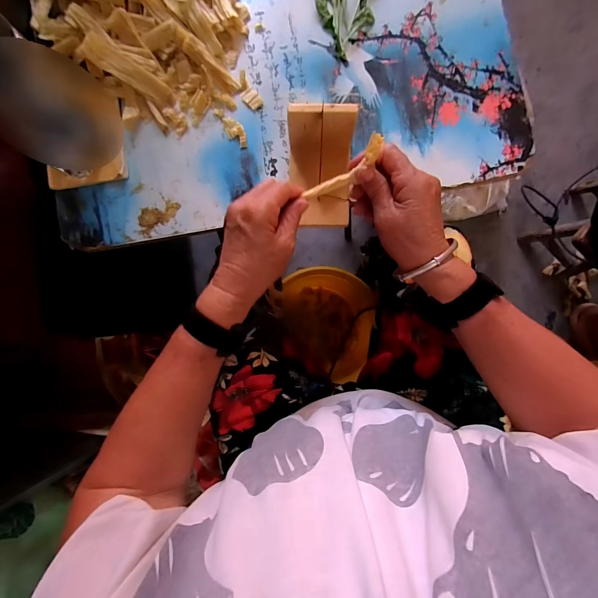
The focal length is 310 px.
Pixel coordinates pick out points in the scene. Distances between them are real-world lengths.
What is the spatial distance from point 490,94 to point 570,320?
767 millimetres

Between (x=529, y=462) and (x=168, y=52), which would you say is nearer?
(x=529, y=462)

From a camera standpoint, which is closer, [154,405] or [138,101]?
[154,405]

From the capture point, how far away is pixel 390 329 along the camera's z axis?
45.7 cm

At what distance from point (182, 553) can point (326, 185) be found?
1.091 ft

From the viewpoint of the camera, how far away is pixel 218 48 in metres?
0.387

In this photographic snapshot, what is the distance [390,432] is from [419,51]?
471 millimetres

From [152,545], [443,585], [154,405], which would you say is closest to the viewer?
[443,585]

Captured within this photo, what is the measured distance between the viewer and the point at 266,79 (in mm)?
396

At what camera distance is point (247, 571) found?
16.5 cm

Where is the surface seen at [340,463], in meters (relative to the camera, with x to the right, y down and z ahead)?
(0.031, 0.121, 0.225)

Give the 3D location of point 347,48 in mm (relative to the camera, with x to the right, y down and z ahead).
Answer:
(64, -327, 399)

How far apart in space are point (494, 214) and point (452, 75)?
61.3 cm

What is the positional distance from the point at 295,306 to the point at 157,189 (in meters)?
0.430

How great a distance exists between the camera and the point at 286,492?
20.6 cm

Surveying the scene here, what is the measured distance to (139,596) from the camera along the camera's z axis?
185mm

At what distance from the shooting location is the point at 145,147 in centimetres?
39.2

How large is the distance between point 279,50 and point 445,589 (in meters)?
0.537

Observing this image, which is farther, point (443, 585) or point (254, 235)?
point (254, 235)

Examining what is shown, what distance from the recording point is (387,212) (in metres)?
0.290

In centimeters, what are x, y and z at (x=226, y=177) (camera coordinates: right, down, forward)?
(-9.2, -15.3, 38.5)

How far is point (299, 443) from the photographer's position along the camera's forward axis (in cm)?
26.0

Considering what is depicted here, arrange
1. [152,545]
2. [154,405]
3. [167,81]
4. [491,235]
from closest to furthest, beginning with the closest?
[152,545] < [154,405] < [167,81] < [491,235]
